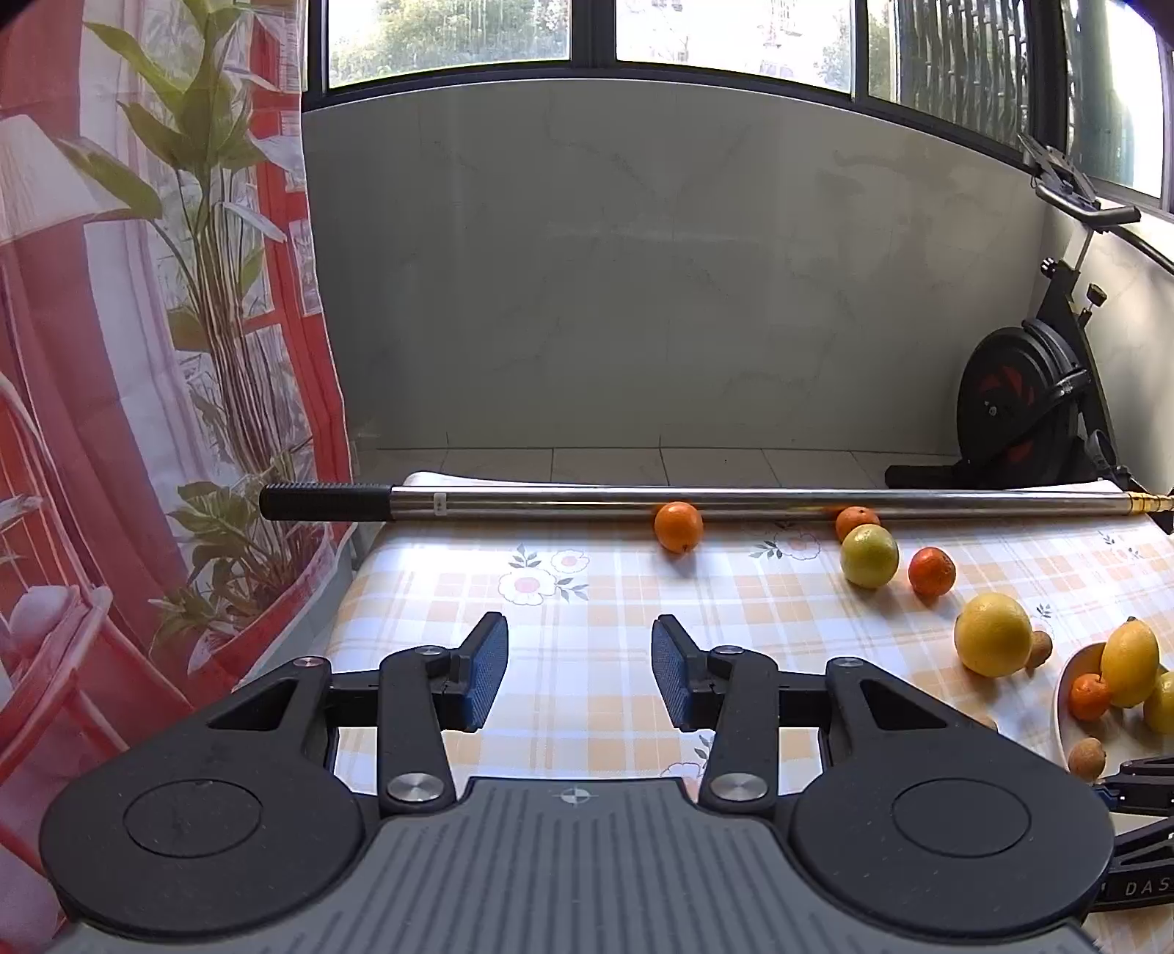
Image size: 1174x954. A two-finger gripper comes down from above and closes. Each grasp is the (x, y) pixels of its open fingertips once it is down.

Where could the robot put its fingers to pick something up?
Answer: [[828, 558], [900, 581]]

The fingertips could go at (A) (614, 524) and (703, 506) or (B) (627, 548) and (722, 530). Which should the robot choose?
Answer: B

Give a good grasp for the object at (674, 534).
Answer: [[624, 536], [727, 541]]

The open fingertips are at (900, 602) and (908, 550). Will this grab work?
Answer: No

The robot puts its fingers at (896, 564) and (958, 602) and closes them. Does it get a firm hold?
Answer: Yes

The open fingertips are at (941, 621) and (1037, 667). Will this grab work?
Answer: Yes

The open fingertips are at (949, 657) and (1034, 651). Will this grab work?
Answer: Yes

